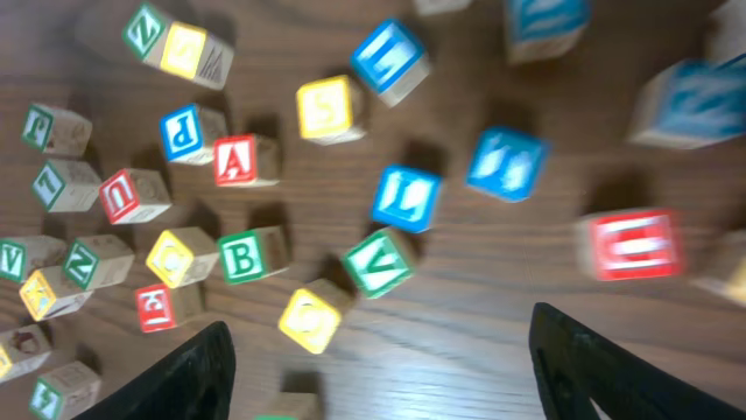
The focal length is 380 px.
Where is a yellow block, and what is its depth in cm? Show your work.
Location: (309, 321)
Opposite edges: (288, 306), (331, 337)
Apparent size = sqrt((331 - 288)^2 + (337 - 306)^2) = 53 px
True size: about 3.2 cm
Distance = focal length * true size / apparent size = 380 * 3.2 / 53 = 22.9 cm
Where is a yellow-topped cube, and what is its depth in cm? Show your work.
Location: (182, 258)
Opposite edges: (163, 281), (203, 232)
Apparent size = sqrt((203 - 163)^2 + (281 - 232)^2) = 63 px
True size: about 4.1 cm
Distance = focal length * true size / apparent size = 380 * 4.1 / 63 = 24.7 cm
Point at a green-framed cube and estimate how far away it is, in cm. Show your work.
Location: (379, 263)
Opposite edges: (355, 281), (407, 243)
Apparent size = sqrt((407 - 355)^2 + (281 - 243)^2) = 64 px
True size: about 3.7 cm
Distance = focal length * true size / apparent size = 380 * 3.7 / 64 = 22.0 cm
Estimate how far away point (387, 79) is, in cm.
20.6
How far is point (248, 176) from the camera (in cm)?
23.2
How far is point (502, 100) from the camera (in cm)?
21.7
